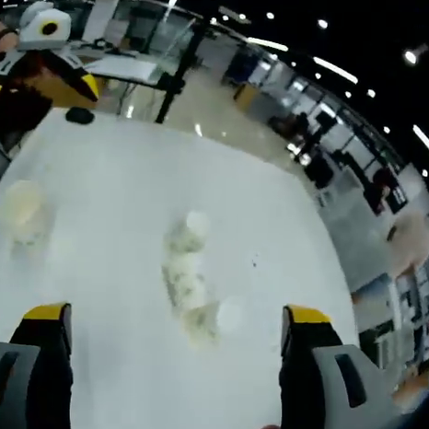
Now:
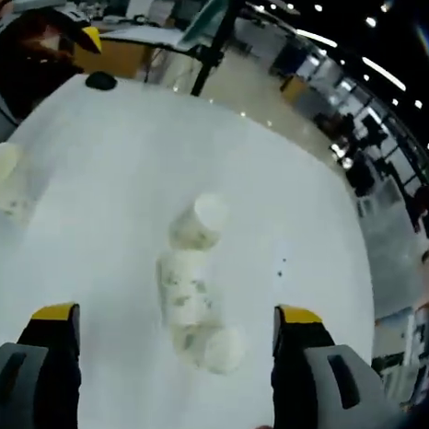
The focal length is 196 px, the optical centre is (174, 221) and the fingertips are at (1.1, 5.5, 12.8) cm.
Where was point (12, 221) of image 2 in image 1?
[31, 250]
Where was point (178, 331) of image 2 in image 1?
[190, 315]
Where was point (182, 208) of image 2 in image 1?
[173, 222]
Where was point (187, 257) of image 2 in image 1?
[184, 259]
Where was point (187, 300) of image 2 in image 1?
[194, 289]
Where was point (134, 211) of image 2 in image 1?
[135, 231]
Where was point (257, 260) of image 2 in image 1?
[235, 255]
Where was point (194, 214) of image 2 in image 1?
[188, 228]
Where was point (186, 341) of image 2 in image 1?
[199, 318]
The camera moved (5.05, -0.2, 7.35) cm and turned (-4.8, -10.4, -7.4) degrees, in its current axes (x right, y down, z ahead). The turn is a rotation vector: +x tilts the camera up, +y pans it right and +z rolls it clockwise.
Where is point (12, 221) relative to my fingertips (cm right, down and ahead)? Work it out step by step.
In image 1: (31, 250)
Lens distortion: too large to triangulate
Depth by eye: about 21.3 cm
Right of the camera: about -23.8 cm
Down from the camera: about 0.0 cm
Offset = (right, down, depth) - fingertips = (-23.8, 0.0, 21.3) - (1.1, 5.5, 12.8) = (-24.9, -5.5, 8.5) cm
Between the fingers? no
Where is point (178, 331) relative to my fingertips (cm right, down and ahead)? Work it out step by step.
In image 1: (190, 315)
Lens distortion: noticeable, but triangulation still works here
Corrected for the turn = (190, 315) rotated by (4.8, 10.4, 7.4) degrees = (214, 301)
Disparity in x = 214 - 178 = 36 px
Pixels from centre = 214 - 174 = 40 px
Depth = (focal length * move right - pixels from centre * move ahead) / disparity = (196 * 5.05 - 40 * 7.35) / 36 = (989.8 - 294) / 36 = 695.8 / 36 = 19.3 cm
Right of the camera: about 0.4 cm
Down from the camera: about 12.3 cm
Offset = (right, down, depth) - fingertips = (0.4, 12.3, 19.3) - (1.1, 5.5, 12.8) = (-0.7, 6.8, 6.5) cm
Between the fingers? no
